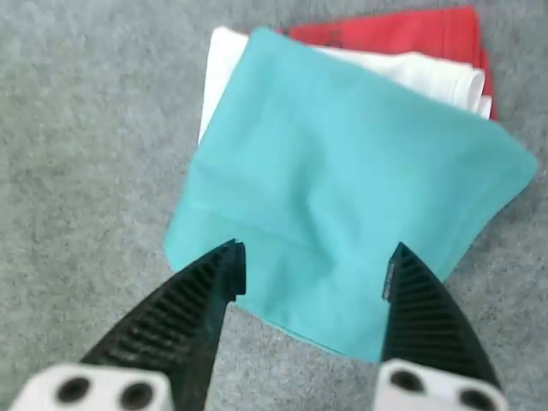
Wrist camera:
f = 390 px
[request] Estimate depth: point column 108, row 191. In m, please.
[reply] About 0.281 metres
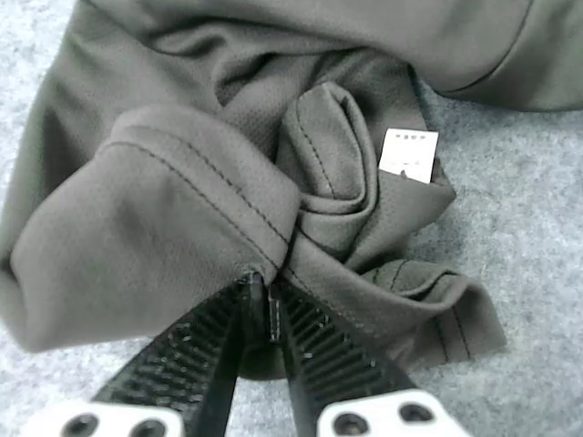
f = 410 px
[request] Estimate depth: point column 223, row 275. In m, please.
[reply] About 0.128 metres
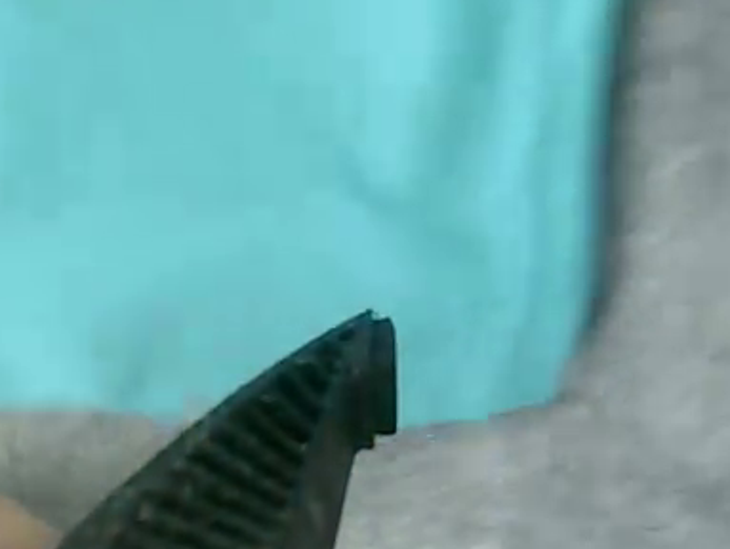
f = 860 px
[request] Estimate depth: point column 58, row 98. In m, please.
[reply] About 0.202 metres
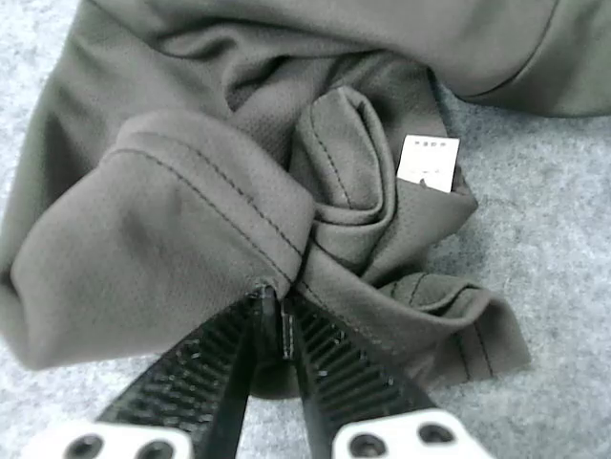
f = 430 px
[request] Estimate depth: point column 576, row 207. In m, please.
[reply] About 0.149 metres
